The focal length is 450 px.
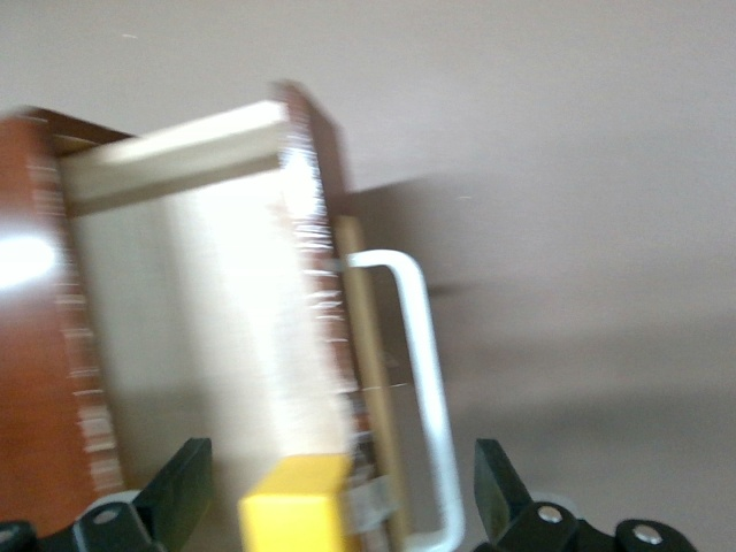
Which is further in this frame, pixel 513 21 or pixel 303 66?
pixel 303 66

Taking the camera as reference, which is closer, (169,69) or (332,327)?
(332,327)

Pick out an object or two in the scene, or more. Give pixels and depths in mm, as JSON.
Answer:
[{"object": "yellow block", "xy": [296, 504], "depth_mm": 228}]

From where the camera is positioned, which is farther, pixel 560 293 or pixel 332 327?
pixel 560 293

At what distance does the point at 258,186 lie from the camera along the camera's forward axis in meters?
0.266

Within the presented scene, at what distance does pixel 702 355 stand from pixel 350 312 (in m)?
0.279

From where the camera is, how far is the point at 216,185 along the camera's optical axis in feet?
0.882

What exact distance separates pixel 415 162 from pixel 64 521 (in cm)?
32.0

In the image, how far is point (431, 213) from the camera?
0.366 m

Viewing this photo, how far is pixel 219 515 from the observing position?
0.281m

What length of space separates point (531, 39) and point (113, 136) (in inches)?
11.77

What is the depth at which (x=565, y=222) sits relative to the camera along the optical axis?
0.342m

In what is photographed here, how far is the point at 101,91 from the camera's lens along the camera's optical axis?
0.431 metres

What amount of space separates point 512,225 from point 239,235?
20.8cm

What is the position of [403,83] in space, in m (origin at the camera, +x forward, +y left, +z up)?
(0.363, -0.026, 0.161)

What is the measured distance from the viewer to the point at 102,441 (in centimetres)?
20.9

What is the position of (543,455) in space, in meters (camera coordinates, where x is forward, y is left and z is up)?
(0.360, -0.140, -0.142)

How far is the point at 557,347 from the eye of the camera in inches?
13.81
